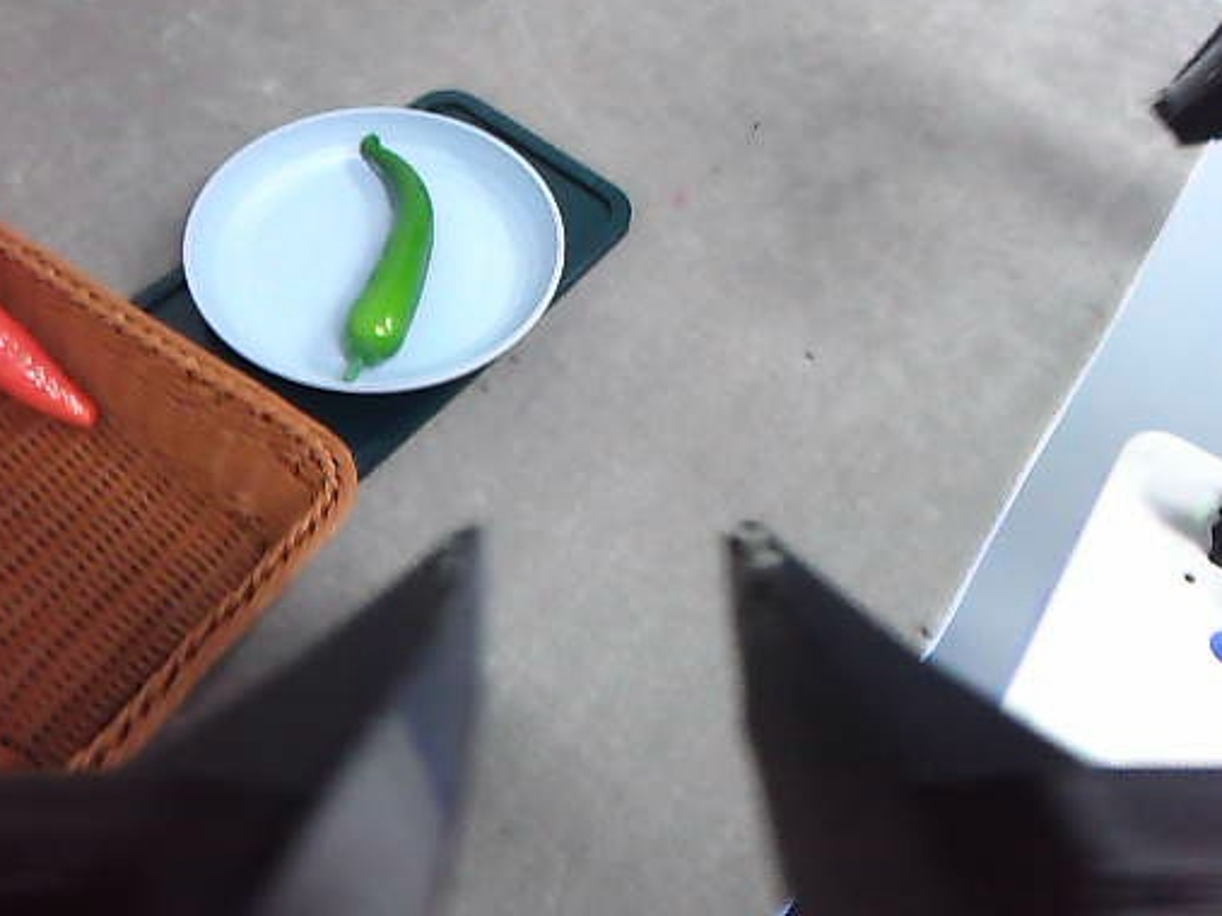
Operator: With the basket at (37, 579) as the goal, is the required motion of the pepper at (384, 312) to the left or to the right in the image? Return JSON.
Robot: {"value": "left"}
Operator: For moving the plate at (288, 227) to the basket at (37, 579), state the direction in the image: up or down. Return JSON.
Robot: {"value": "down"}
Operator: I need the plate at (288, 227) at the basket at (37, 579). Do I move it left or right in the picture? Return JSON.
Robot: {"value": "left"}
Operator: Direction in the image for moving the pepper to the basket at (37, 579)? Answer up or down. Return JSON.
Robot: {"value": "down"}
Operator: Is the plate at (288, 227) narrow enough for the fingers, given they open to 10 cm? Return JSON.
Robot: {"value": false}
